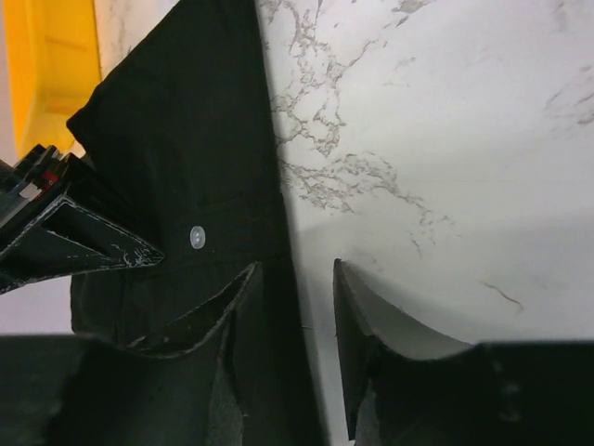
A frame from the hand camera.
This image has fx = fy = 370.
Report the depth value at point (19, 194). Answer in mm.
198

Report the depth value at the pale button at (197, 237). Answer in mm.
221

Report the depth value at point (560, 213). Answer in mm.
96

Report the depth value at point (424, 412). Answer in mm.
51

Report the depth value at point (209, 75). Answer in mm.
201

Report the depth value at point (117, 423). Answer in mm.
41

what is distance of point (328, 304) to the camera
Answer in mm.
161

